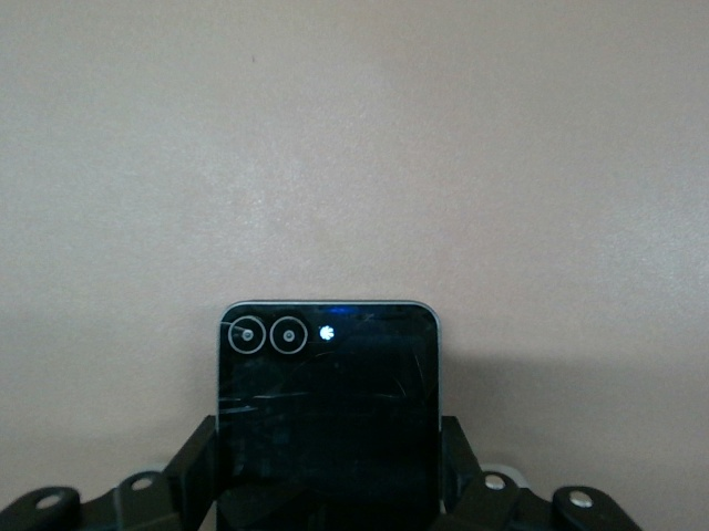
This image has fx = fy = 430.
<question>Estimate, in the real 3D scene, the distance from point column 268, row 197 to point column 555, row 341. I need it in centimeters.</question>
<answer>12.4</answer>
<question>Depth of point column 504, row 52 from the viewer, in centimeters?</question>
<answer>17.0</answer>
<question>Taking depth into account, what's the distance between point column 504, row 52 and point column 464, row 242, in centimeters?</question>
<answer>7.8</answer>
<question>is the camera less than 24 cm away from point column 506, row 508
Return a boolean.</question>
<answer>true</answer>
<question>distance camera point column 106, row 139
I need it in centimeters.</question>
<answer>16.9</answer>
